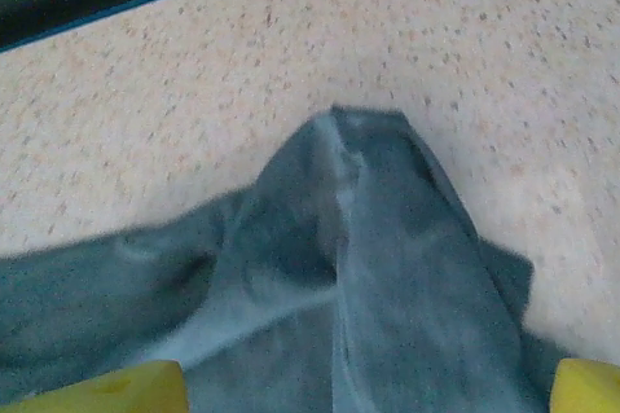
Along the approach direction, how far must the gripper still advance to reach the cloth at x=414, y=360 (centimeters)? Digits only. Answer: 9.6
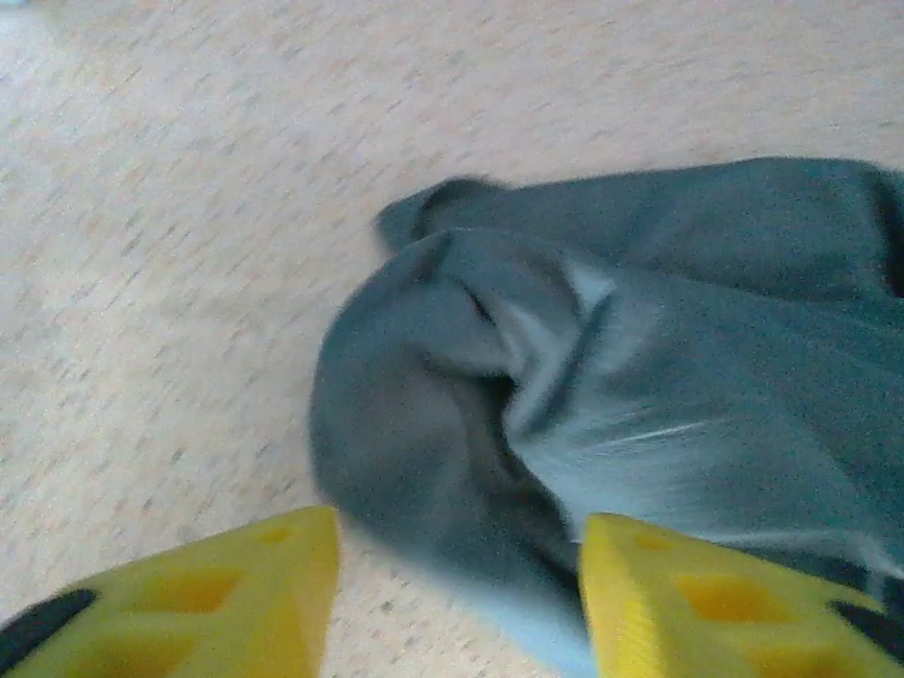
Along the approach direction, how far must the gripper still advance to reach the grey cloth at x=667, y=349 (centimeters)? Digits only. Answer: 9.8
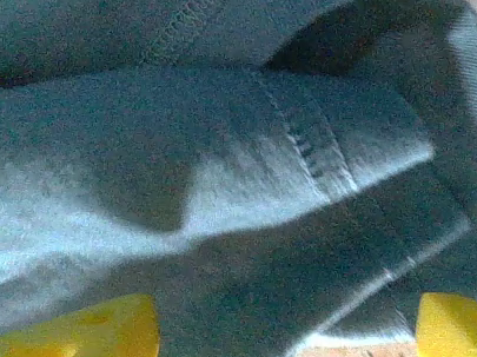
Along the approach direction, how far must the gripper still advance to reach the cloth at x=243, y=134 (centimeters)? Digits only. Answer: 1.0
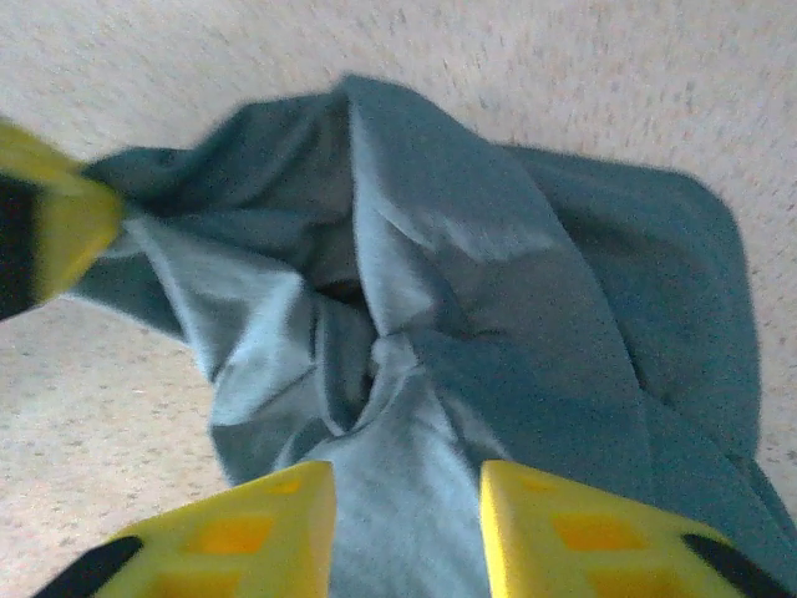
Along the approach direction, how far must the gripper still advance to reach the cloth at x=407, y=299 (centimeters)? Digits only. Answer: 9.0
